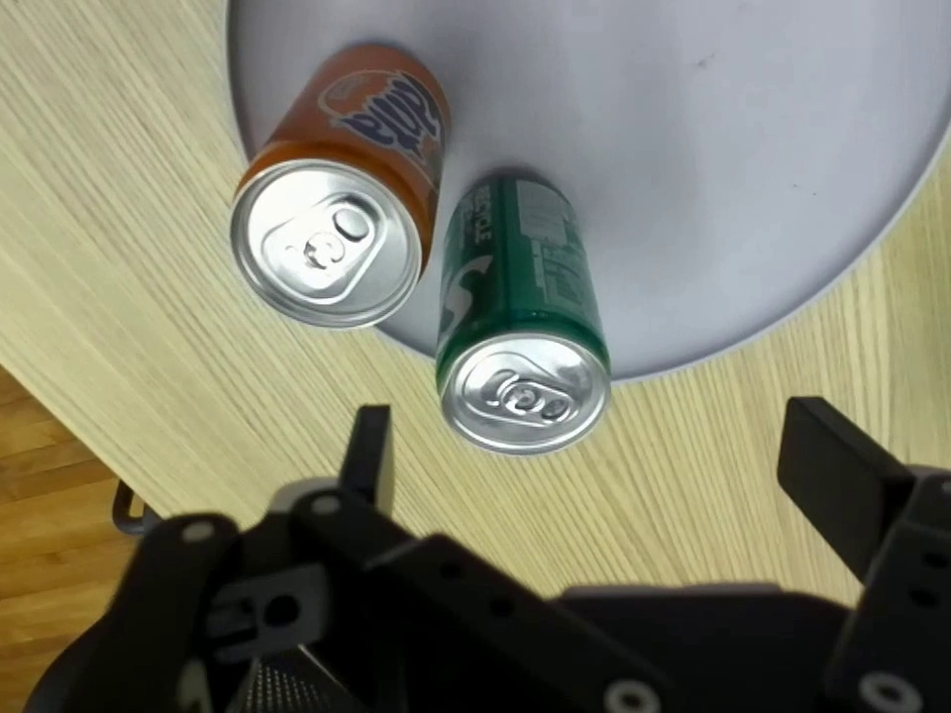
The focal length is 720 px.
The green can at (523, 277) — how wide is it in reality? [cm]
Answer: 5.1
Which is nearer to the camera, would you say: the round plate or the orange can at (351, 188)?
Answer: orange can
